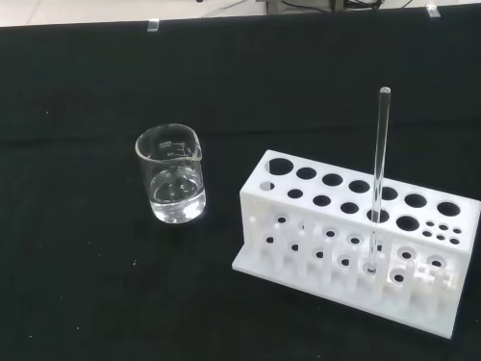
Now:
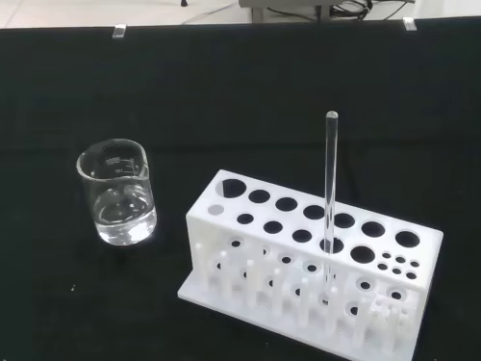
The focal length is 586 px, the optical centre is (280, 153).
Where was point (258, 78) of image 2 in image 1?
[290, 66]
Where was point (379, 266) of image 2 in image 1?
[424, 233]
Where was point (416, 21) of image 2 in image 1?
[438, 8]
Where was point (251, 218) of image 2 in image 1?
[301, 192]
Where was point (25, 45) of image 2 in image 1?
[65, 41]
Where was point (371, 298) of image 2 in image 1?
[414, 266]
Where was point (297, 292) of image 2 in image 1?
[344, 262]
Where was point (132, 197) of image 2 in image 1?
[183, 179]
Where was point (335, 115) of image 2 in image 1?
[387, 90]
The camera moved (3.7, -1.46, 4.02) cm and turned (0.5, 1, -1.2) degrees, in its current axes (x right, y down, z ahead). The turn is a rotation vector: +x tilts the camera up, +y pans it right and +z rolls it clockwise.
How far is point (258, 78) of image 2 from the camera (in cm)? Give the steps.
Same point in image 1: (290, 66)
Lens distortion: small
With the camera's turn undone = (290, 66) rotated by (-0.5, -1, 1.2) degrees = (282, 71)
Shift in x = 282 - 258 = 24 px
Pixels from centre = 282 - 280 = 2 px
Depth = (focal length * move right - pixels from centre * move ahead) / shift = (586 * 3.7 - 2 * 4.02) / 24 = (2168.2 - 8.04) / 24 = 2160.16 / 24 = 90.0 cm
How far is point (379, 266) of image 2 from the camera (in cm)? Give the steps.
Same point in image 1: (424, 233)
Lens distortion: small
With the camera's turn undone = (424, 233) rotated by (-0.5, -1, 1.2) degrees = (412, 241)
Shift in x = 412 - 379 = 33 px
Pixels from centre = 412 - 280 = 132 px
Depth = (focal length * move right - pixels from centre * move ahead) / shift = (586 * 3.7 - 132 * 4.02) / 33 = (2168.2 - 530.64) / 33 = 1637.56 / 33 = 49.6 cm
